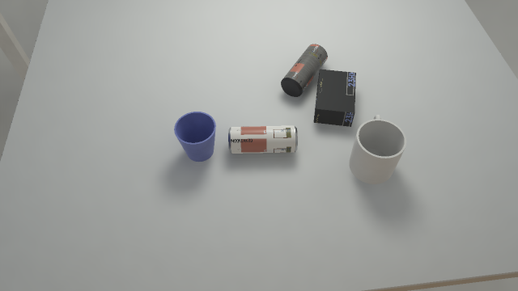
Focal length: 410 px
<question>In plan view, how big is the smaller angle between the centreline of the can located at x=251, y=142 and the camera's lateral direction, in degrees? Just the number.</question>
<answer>1</answer>
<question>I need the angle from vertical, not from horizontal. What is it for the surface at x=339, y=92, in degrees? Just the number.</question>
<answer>90</answer>
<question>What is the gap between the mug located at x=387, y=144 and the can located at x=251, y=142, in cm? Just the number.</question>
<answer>10.4</answer>
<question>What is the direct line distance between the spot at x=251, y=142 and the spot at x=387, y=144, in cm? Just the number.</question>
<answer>26.4</answer>
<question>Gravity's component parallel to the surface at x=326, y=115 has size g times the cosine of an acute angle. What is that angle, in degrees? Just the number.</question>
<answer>0</answer>
